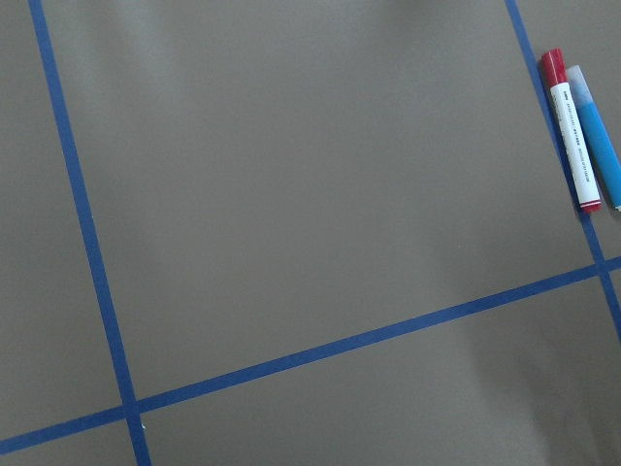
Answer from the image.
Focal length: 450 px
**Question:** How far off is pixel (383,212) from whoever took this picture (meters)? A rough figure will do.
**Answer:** 0.37 m.

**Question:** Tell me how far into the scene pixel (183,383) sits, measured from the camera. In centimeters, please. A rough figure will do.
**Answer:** 34 cm.

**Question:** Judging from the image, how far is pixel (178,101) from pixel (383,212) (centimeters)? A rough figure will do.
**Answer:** 19 cm.

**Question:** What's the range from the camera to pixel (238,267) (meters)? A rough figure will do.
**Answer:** 0.36 m.

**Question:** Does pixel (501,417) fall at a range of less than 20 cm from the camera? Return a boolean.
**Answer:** False

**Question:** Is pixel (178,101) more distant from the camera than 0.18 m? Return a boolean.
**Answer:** True

